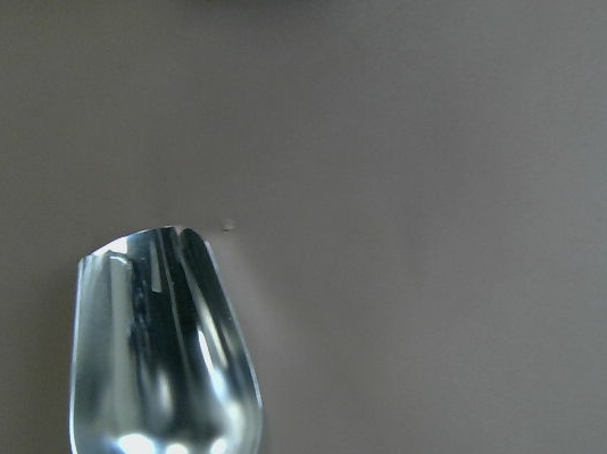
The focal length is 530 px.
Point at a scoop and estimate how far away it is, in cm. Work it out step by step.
Location: (165, 408)
Endpoints: (71, 385), (257, 385)
Apparent size = 257 - 71 = 186 px
Physical size ≈ 10.1 cm
Distance from the camera = focal length × physical size / apparent size = 530 × 10.1 / 186 = 28.8 cm
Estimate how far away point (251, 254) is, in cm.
29.1
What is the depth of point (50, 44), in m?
0.29
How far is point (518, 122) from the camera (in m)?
0.28
